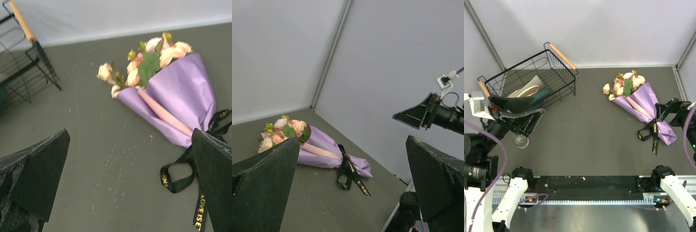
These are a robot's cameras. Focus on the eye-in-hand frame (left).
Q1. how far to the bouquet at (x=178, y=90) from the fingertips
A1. 0.354 m.

